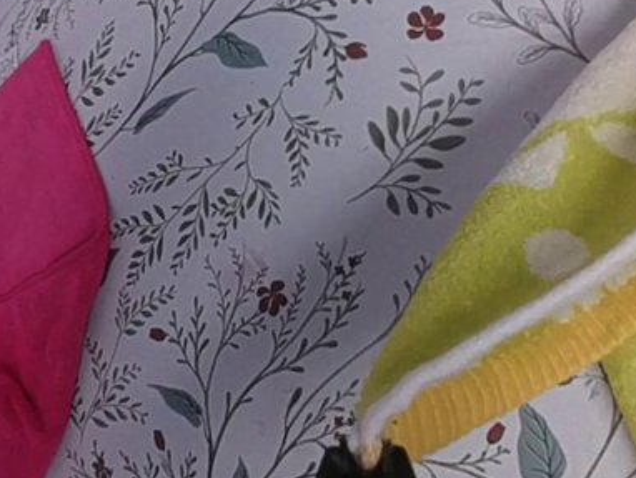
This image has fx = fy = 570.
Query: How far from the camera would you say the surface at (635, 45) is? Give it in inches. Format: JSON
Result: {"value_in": 6.1}
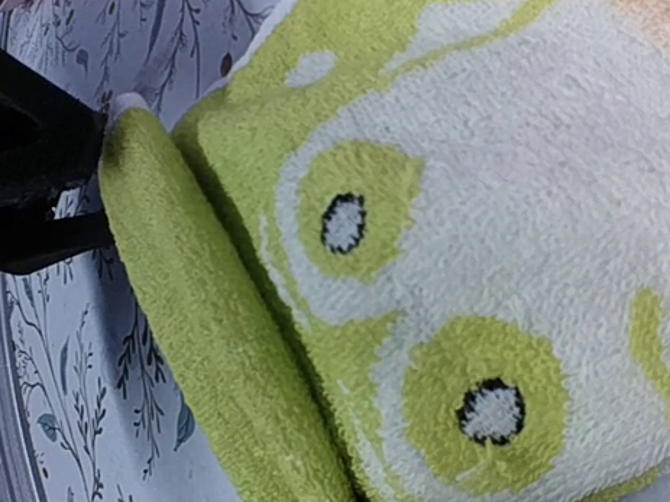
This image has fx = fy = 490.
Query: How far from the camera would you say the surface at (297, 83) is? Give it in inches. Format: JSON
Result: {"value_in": 4.0}
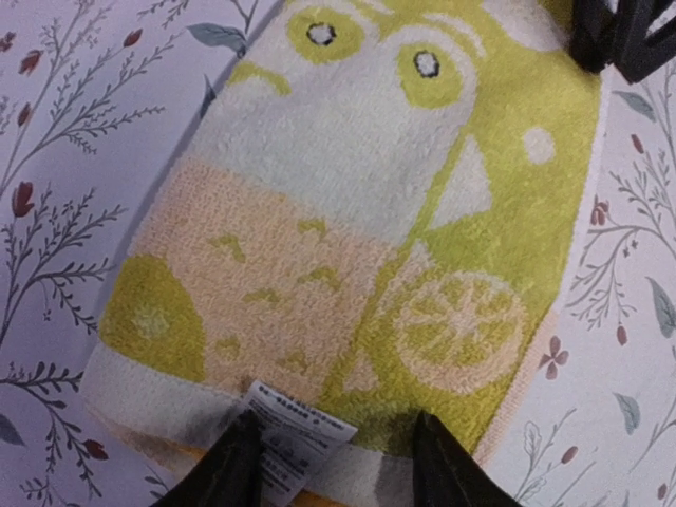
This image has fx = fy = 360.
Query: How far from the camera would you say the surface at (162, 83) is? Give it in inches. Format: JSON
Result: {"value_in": 4.5}
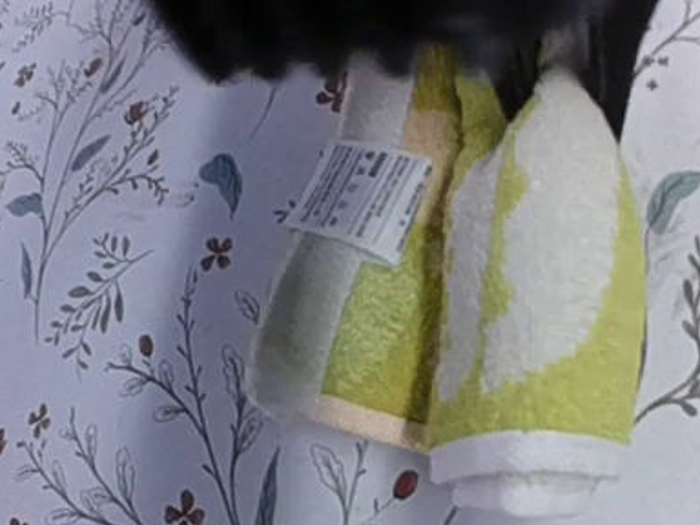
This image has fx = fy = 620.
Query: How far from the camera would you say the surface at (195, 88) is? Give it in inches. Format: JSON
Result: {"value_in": 9.3}
